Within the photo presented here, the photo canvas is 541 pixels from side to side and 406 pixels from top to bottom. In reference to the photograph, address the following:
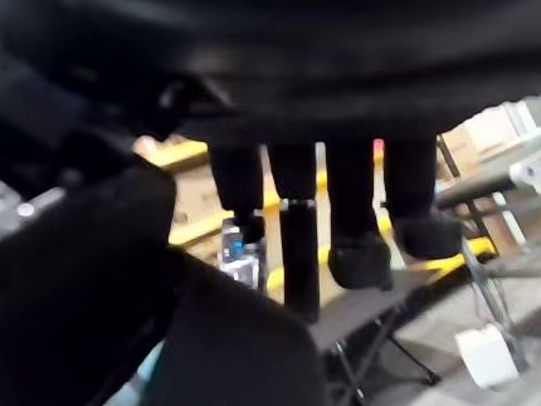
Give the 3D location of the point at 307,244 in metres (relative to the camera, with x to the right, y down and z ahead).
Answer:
(0.013, 0.014, 0.126)

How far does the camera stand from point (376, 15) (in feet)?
0.153

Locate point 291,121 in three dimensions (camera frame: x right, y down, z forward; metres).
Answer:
(0.004, -0.015, 0.068)

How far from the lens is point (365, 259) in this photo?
0.394ft

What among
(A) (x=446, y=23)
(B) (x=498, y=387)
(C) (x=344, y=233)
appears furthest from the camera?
(B) (x=498, y=387)

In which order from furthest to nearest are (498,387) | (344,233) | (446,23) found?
1. (498,387)
2. (344,233)
3. (446,23)

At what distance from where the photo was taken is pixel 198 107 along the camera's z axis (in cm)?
6.4

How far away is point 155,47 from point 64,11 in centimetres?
1.0

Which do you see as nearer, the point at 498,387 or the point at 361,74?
the point at 361,74

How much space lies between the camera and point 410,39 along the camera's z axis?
4.9 centimetres

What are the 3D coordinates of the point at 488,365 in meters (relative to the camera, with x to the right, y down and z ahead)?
(0.771, 0.574, 1.292)

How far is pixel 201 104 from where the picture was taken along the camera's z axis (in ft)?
0.206

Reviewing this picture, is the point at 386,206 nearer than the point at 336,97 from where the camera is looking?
No

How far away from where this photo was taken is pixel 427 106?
0.204ft

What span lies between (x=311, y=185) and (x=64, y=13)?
0.085 meters

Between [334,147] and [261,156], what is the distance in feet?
0.088

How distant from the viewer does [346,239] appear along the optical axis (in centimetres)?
12.1

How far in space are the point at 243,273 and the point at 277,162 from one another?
0.035 meters

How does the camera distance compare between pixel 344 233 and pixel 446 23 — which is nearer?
pixel 446 23

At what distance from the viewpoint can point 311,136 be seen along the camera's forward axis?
0.244 feet

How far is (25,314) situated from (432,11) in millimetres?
63

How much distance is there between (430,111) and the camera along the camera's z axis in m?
0.064

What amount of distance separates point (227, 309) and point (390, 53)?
44 millimetres
